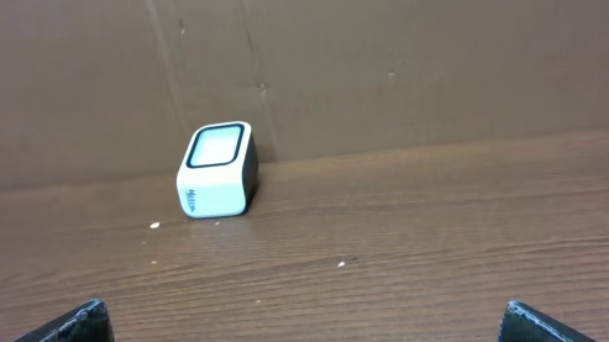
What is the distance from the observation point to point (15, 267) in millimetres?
499

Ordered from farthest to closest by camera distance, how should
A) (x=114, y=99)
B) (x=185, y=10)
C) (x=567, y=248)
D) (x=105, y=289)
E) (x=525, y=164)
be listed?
(x=114, y=99) > (x=185, y=10) > (x=525, y=164) > (x=105, y=289) > (x=567, y=248)

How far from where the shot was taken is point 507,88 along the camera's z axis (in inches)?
22.01

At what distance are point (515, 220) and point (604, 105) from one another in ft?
0.921

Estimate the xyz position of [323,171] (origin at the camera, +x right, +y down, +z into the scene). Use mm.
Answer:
(27, 0, 593)

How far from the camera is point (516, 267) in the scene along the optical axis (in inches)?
13.71

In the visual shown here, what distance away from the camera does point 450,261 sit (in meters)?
0.371

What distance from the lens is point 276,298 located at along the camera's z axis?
36.7 centimetres

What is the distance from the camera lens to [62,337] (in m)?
0.077

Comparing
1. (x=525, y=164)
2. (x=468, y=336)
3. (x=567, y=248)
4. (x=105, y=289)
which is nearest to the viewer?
(x=468, y=336)

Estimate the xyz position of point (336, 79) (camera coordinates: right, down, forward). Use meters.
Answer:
(0.047, -0.134, 0.590)

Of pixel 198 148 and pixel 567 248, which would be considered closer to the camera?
pixel 567 248

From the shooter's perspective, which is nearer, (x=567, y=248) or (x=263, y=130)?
(x=567, y=248)

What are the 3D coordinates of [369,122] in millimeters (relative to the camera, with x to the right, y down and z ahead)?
(99, -73, 609)

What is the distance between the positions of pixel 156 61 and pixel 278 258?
38.7 cm

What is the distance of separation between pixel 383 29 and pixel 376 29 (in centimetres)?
1.0

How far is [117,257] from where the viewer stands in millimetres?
477

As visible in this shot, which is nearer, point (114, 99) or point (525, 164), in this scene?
point (525, 164)

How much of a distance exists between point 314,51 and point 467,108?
0.235 metres

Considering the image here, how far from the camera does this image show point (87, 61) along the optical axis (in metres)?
0.639

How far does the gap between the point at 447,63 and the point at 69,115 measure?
0.618 metres

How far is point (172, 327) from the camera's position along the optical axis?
356mm

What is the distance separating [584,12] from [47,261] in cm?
75.0
